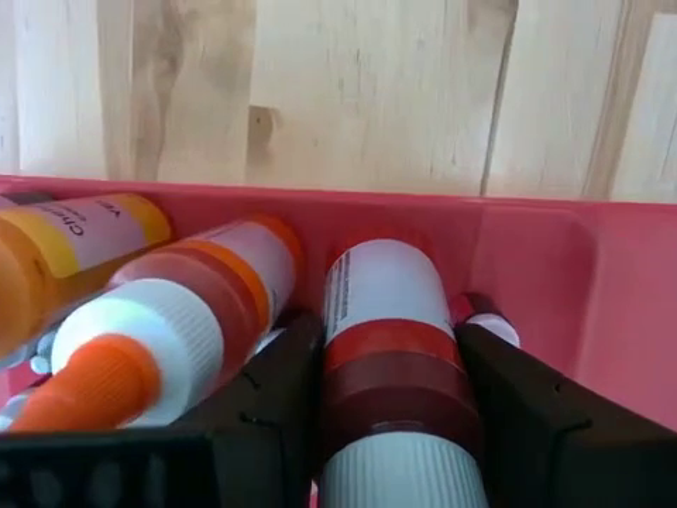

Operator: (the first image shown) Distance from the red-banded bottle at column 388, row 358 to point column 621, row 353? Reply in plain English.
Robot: About 132 mm apart.
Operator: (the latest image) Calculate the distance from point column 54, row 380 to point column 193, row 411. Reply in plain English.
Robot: About 27 mm.
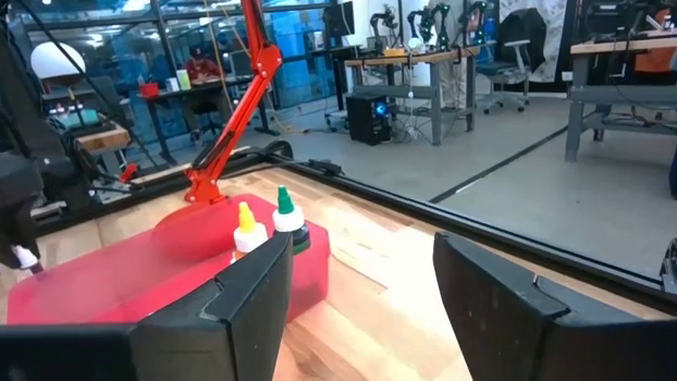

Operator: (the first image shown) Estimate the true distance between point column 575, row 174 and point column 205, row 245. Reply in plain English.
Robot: Estimated: 127 mm.
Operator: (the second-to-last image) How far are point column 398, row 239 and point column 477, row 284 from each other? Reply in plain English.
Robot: My estimate is 55 mm.
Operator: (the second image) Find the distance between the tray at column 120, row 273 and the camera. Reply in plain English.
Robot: Maybe 381 mm.
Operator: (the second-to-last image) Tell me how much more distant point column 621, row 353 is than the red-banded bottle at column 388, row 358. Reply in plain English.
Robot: It's 86 mm deeper.
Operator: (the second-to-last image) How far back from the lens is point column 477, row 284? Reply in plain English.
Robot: Roughly 169 mm.
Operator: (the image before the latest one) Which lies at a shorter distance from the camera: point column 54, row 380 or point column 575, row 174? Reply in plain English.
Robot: Pretty sure it's point column 54, row 380.
